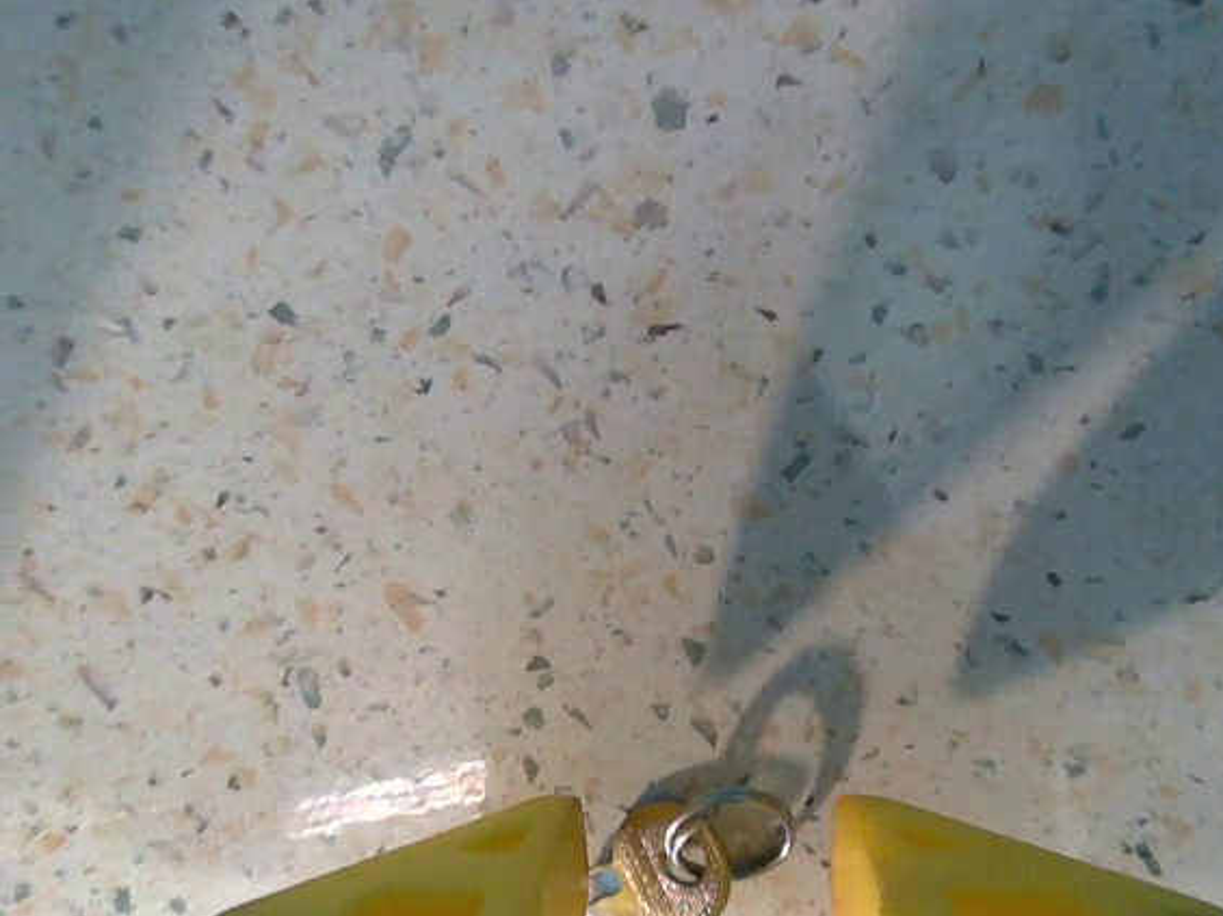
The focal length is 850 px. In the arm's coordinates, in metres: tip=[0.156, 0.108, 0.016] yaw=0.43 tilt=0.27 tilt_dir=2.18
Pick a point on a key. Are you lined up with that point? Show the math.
Key: pixel (676, 865)
Going straight down, the gripper lands at: (710, 807)
Error right in the image ≈ -0.004 m
Error up in the image ≈ -0.007 m
Image right, in the arm's axes = (cos(yaw), sin(yaw)) = (cos(0.43), sin(0.43)) = (0.909, 0.417)
Image up, in the arm's axes = (-sin(yaw), cos(yaw)) = (-0.417, 0.909)
Move = error right × image right + error up × image up = -0.004 × (0.909, 0.417) + (-0.007) × (-0.417, 0.909) = (-0.001, -0.008) m
Target = tip + move = (0.156, 0.108) + (-0.001, -0.008) = (0.155, 0.100) m
Distance to move = √((-0.001)² + (-0.008)²) = 0.008 m
Lined up (within 0.02 m)? 0.008 < 0.02, so yes
